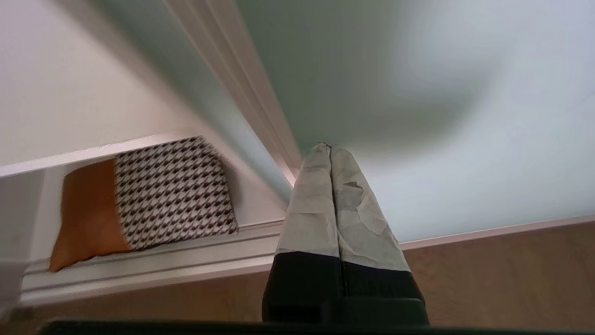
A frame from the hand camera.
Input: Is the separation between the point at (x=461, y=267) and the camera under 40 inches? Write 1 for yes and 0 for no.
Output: 1
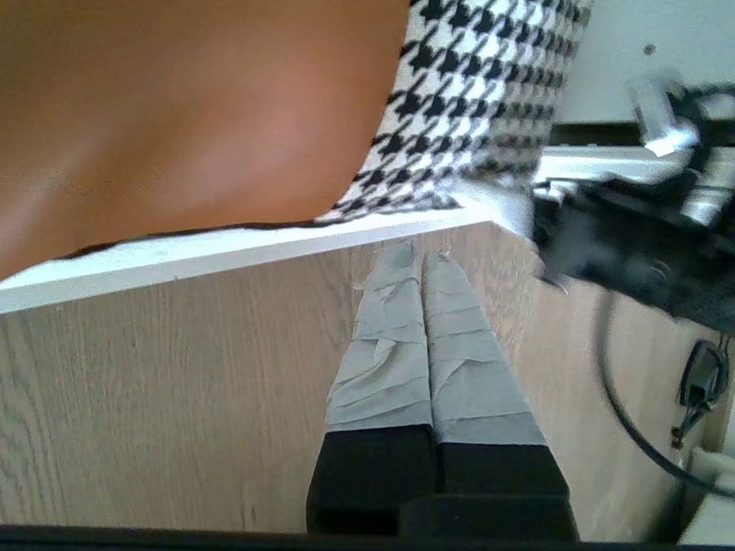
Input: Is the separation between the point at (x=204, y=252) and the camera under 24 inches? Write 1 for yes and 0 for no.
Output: 1
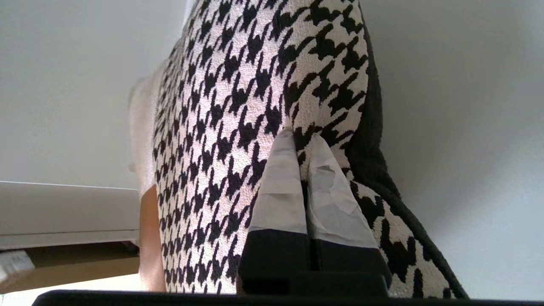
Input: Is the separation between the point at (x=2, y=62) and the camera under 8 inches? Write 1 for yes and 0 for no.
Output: 0
